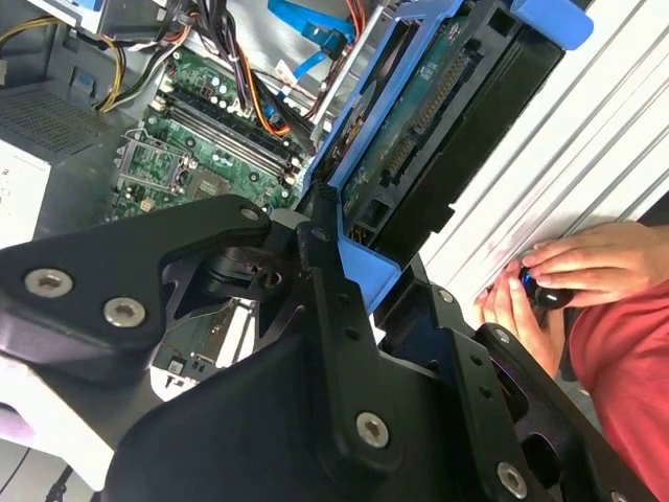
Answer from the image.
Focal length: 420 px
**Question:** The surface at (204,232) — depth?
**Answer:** Somewhere near 9.6 cm.

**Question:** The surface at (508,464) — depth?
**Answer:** Somewhere near 7.1 cm.

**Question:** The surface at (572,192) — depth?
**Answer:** Somewhere near 47.5 cm.

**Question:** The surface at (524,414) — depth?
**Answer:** Somewhere near 10.3 cm.

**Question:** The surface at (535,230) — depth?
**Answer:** Somewhere near 49.8 cm.

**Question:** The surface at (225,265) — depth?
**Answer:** Somewhere near 10.8 cm.

